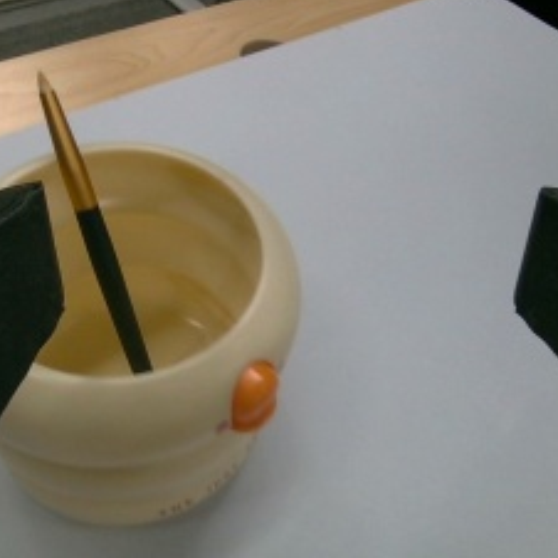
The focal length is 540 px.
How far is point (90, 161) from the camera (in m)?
0.169
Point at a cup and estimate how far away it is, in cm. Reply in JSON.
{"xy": [119, 443], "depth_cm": 12.4}
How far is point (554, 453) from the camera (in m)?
0.232
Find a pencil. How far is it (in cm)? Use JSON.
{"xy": [72, 164], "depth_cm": 15.4}
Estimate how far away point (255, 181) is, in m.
0.310
